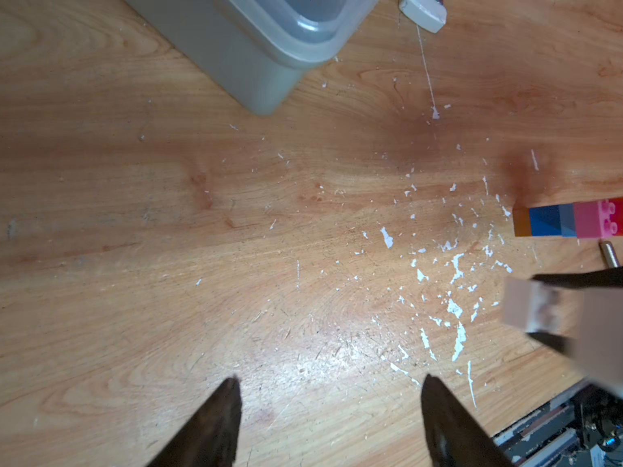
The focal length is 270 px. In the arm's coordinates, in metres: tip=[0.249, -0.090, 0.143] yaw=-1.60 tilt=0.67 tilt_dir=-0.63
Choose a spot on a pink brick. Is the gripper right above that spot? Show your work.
Pink brick: pixel (595, 225)
Spot straight below the gripper: (260, 315)
Gap right in the image: about 0.277 m
Gap up in the image: about 0.067 m
Image right, in the arm's axes = (cos(yaw), sin(yaw)) = (cos(-1.60), sin(-1.60)) = (-0.029, -1.000)
Image up, in the arm's axes = (-sin(yaw), cos(yaw)) = (1.000, -0.029)
Move = gap right * image right + gap up * image up = 0.277 * (-0.029, -1.000) + 0.067 * (1.000, -0.029) = (0.059, -0.279) m
New position = tip + move = (0.249, -0.090) + (0.059, -0.279) = (0.308, -0.369) m
Length of the move = sqrt(0.059^2 + (-0.279)^2) = 0.285 m
Lined up (within 0.02 m)? 0.285 >= 0.02, so no
